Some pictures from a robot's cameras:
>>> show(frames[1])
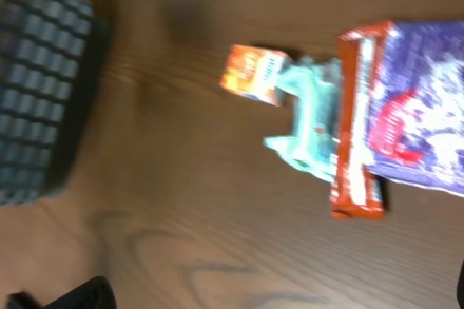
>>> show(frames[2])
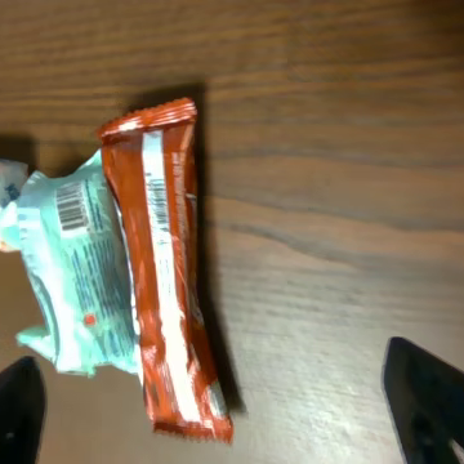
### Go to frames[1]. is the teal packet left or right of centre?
right

